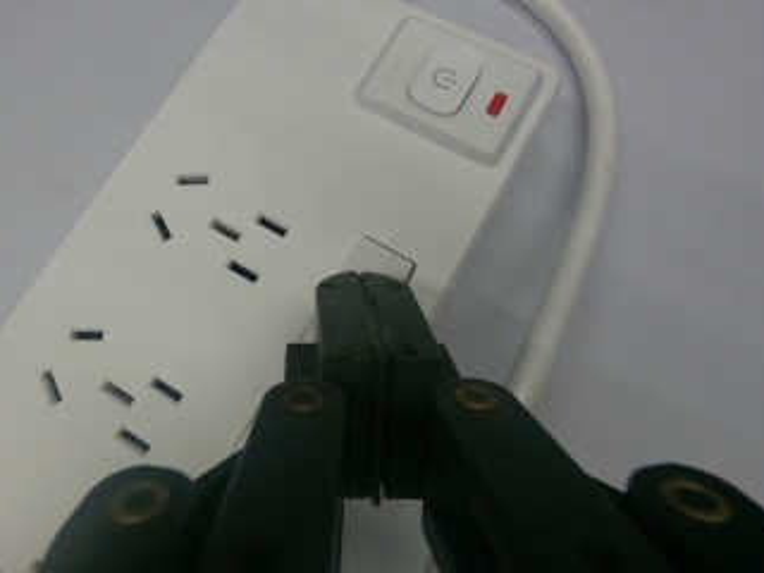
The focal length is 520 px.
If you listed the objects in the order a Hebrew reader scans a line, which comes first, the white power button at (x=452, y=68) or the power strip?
the white power button
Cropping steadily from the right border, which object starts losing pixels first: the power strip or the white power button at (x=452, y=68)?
the white power button
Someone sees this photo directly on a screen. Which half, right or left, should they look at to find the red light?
right
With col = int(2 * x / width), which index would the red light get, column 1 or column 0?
column 1
